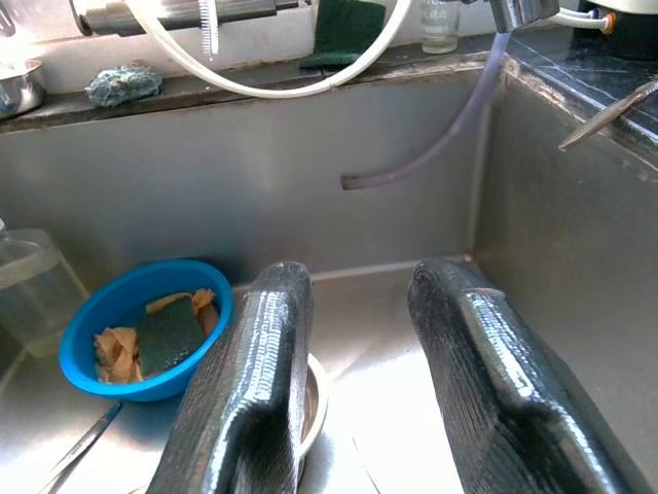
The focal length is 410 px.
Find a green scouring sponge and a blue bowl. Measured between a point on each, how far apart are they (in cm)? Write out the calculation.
Green scouring sponge: at (170, 333), depth ≈ 40.4 cm
Blue bowl: at (117, 304), depth ≈ 42.8 cm
Offset across the image ≈ 7.0 cm
Depth offset = 42.8 − 40.4 = 2.4 cm
Total distance = √(offset across the image² + depth offset²) = √(7.0² + 2.4²) = 7.4 cm
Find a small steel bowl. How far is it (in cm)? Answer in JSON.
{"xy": [22, 86], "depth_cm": 34.5}
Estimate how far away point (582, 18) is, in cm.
30.9
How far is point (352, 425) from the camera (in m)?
0.335
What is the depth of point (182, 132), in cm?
36.5
